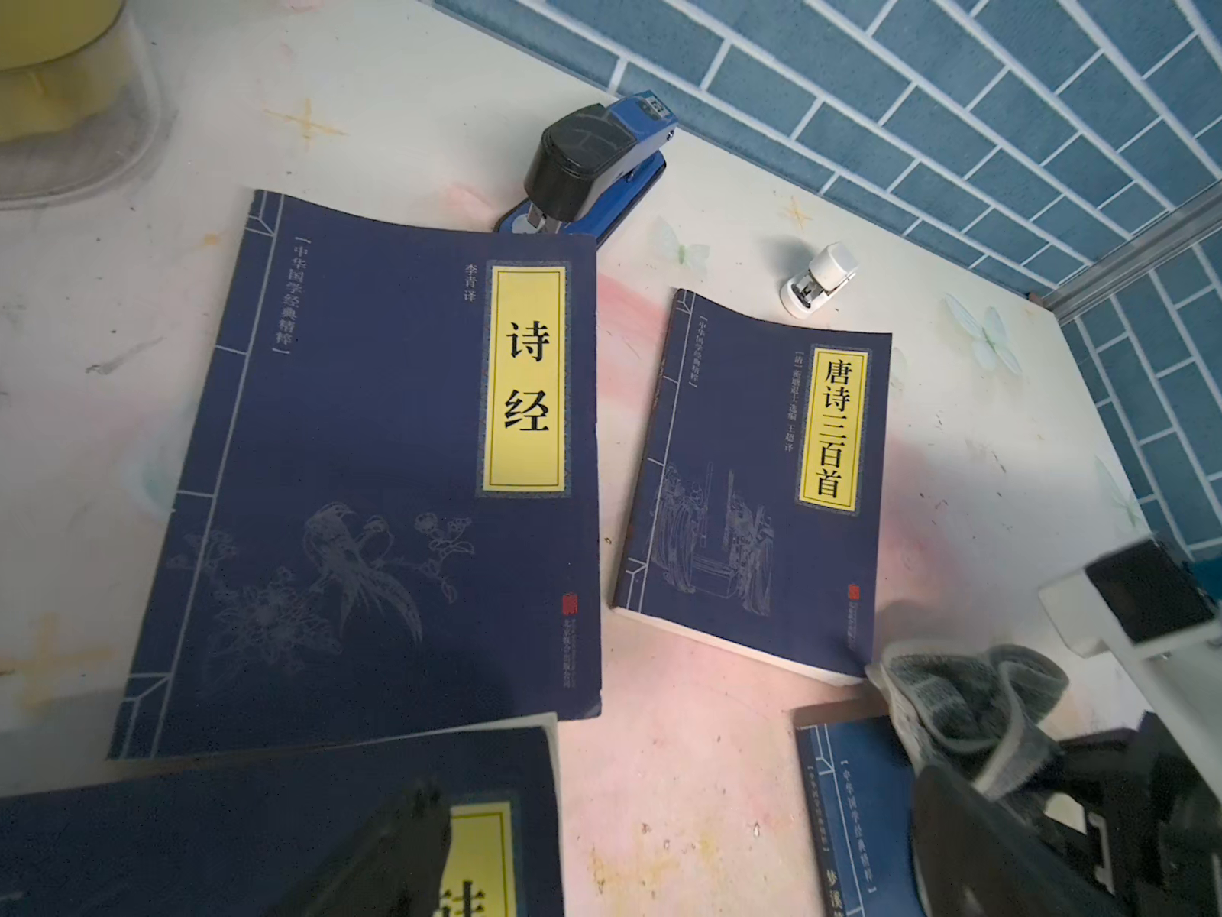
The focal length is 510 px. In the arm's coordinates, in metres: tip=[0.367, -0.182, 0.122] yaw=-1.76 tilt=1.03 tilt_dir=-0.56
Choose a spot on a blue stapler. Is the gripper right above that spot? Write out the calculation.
Blue stapler: pixel (596, 166)
Where the gripper would land: (520, 772)
Error right in the image ≈ -0.014 m (measured in the arm's xy plane; from this camera angle, the point appears right of the landing spot)
Error up in the image ≈ 0.214 m
Image right, in the arm's axes = (cos(yaw), sin(yaw)) = (cos(-1.76), sin(-1.76)) = (-0.188, -0.982)
Image up, in the arm's axes = (-sin(yaw), cos(yaw)) = (0.982, -0.188)
Move = error right × image right + error up × image up = -0.014 × (-0.188, -0.982) + 0.214 × (0.982, -0.188) = (0.213, -0.026) m
New position = tip + move = (0.367, -0.182) + (0.213, -0.026) = (0.580, -0.208) m
Length of the move = √(0.213² + (-0.026)²) = 0.215 m
Lined up (within 0.02 m)? 0.215 ≥ 0.02, so no
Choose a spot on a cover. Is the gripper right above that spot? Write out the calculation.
Cover: pixel (204, 842)
Where the gripper would land: (520, 772)
Error right in the image ≈ -0.077 m
Error up in the image ≈ -0.012 m
Image right, in the arm's axes = (cos(yaw), sin(yaw)) = (cos(-1.76), sin(-1.76)) = (-0.188, -0.982)
Image up, in the arm's axes = (-sin(yaw), cos(yaw)) = (0.982, -0.188)
Move = error right × image right + error up × image up = -0.077 × (-0.188, -0.982) + (-0.012) × (0.982, -0.188) = (0.003, 0.078) m
New position = tip + move = (0.367, -0.182) + (0.003, 0.078) = (0.370, -0.104) m
Length of the move = √(0.003² + 0.078²) = 0.078 m
Lined up (within 0.02 m)? 0.078 ≥ 0.02, so no
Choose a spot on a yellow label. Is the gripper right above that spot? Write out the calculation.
Yellow label: pixel (841, 367)
Where the gripper would land: (520, 772)
Error right in the image ≈ 0.147 m
Error up in the image ≈ 0.192 m
Image right, in the arm's axes = (cos(yaw), sin(yaw)) = (cos(-1.76), sin(-1.76)) = (-0.188, -0.982)
Image up, in the arm's axes = (-sin(yaw), cos(yaw)) = (0.982, -0.188)
Move = error right × image right + error up × image up = 0.147 × (-0.188, -0.982) + 0.192 × (0.982, -0.188) = (0.161, -0.180) m
New position = tip + move = (0.367, -0.182) + (0.161, -0.180) = (0.528, -0.362) m
Length of the move = √(0.161² + (-0.180)²) = 0.241 m
Lined up (within 0.02 m)? 0.241 ≥ 0.02, so no
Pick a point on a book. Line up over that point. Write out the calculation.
Book: pixel (749, 565)
Where the gripper would land: (520, 772)
Error right in the image ≈ 0.096 m
Error up in the image ≈ 0.082 m
Image right, in the arm's axes = (cos(yaw), sin(yaw)) = (cos(-1.76), sin(-1.76)) = (-0.188, -0.982)
Image up, in the arm's axes = (-sin(yaw), cos(yaw)) = (0.982, -0.188)
Move = error right × image right + error up × image up = 0.096 × (-0.188, -0.982) + 0.082 × (0.982, -0.188) = (0.062, -0.110) m
New position = tip + move = (0.367, -0.182) + (0.062, -0.110) = (0.429, -0.292) m
Length of the move = √(0.062² + (-0.110)²) = 0.126 m
Lined up already (within 0.02 m)? 0.126 ≥ 0.02, so no
